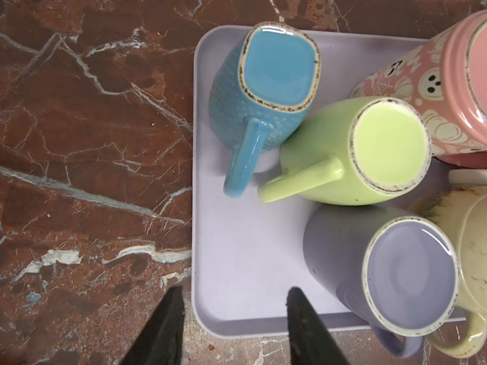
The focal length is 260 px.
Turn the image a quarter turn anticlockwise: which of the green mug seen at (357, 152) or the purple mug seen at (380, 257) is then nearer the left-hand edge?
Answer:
the green mug
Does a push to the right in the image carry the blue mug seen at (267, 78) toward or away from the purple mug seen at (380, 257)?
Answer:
toward
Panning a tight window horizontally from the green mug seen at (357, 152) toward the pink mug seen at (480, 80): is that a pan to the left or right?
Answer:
right
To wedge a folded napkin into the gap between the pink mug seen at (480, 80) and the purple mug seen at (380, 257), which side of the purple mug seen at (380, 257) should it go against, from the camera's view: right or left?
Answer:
right
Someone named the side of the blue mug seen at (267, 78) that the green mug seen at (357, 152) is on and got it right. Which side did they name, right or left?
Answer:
right
